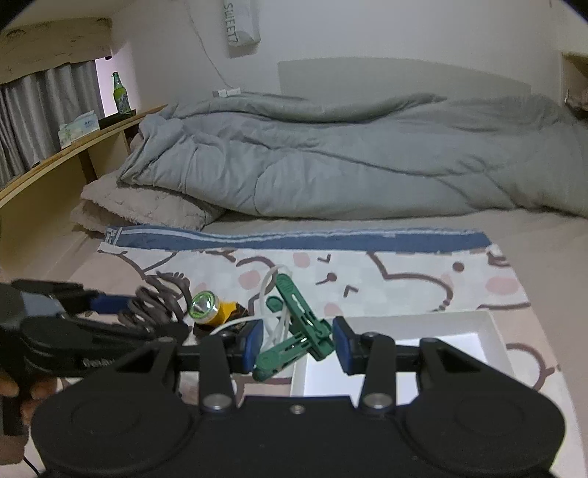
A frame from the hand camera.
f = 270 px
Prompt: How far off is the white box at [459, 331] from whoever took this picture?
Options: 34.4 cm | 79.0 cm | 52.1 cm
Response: 34.4 cm

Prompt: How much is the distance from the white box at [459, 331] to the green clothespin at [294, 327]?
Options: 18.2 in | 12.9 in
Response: 12.9 in

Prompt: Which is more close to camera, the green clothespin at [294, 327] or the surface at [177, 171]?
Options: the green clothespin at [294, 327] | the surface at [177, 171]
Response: the green clothespin at [294, 327]

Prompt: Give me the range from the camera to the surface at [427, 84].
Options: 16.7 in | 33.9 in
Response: 33.9 in

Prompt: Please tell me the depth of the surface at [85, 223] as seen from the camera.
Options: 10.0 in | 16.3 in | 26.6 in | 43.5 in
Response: 26.6 in

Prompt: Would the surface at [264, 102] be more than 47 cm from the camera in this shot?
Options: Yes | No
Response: Yes

